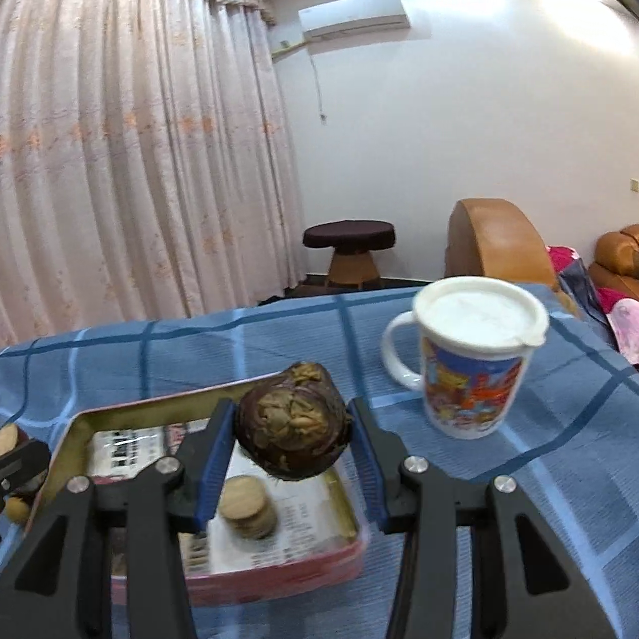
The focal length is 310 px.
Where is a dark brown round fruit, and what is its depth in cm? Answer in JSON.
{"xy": [291, 428], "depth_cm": 9.8}
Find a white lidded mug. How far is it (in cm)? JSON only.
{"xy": [475, 356], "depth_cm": 15.6}
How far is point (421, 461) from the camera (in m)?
0.08
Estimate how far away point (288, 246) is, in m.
2.35
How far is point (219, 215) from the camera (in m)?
1.69
